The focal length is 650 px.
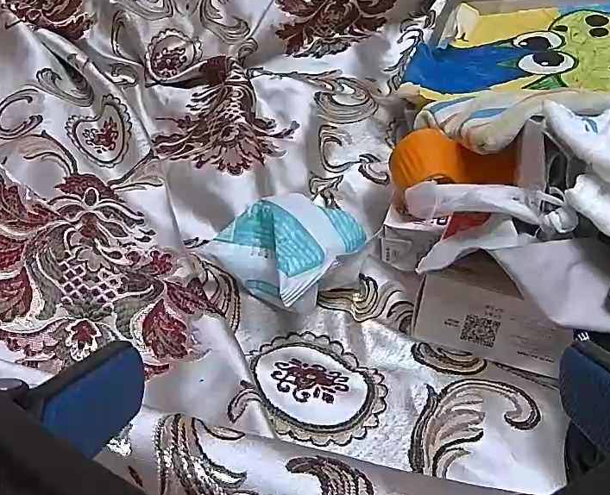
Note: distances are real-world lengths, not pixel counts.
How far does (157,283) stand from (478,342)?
172 millimetres

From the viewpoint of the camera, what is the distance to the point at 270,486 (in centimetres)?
22.0

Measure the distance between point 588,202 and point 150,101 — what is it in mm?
437

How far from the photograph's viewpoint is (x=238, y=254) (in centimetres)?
34.9

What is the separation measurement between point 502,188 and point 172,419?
206mm

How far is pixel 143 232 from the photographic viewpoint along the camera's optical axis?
1.283 feet

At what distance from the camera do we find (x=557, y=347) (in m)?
0.314

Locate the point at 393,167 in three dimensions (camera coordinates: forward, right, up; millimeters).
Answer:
(411, 56, 51)

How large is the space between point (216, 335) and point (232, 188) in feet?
0.480

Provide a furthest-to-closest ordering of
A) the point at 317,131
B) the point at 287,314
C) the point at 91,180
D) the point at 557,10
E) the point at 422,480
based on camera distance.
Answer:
the point at 557,10, the point at 317,131, the point at 91,180, the point at 287,314, the point at 422,480

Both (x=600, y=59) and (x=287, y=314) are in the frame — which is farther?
(x=600, y=59)

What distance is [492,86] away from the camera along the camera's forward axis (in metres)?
0.581

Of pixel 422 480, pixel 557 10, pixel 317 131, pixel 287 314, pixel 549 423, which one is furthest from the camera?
pixel 557 10

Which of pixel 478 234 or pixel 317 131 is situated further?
pixel 317 131

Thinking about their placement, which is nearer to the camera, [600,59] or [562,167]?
[562,167]

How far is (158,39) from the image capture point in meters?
0.628

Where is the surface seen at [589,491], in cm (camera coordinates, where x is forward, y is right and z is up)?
(6.8, 3.3, -3.0)

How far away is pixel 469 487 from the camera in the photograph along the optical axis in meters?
0.223

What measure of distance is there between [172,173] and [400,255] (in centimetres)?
17.5

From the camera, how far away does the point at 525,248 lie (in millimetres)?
285

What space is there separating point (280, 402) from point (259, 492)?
0.249 feet

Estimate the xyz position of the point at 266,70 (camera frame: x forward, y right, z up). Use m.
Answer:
(0.684, -0.044, 0.191)

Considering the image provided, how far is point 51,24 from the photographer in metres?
0.647
